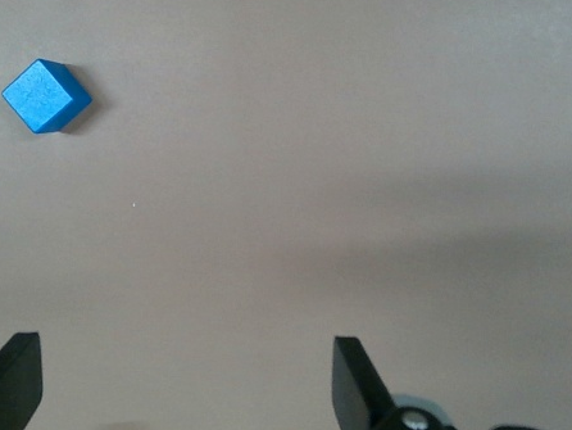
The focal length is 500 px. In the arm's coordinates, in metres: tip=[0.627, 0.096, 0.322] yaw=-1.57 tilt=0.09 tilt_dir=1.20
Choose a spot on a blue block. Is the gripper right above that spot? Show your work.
Blue block: pixel (46, 95)
Spot straight below the gripper: (238, 200)
Gap right in the picture ≈ -0.165 m
Gap up in the picture ≈ 0.102 m
Picture right, in the arm's axes = (cos(yaw), sin(yaw)) = (cos(-1.57), sin(-1.57)) = (0.001, -1.000)
Picture up, in the arm's axes = (-sin(yaw), cos(yaw)) = (1.000, 0.001)
Move = gap right · picture right + gap up · picture up = -0.165 · (0.001, -1.000) + 0.102 · (1.000, 0.001) = (0.102, 0.165) m
Goal = tip + move = (0.627, 0.096) + (0.102, 0.165) = (0.729, 0.261) m
Distance to move = √(0.102² + 0.165²) = 0.194 m
Lined up (within 0.02 m)? 0.194 ≥ 0.02, so no
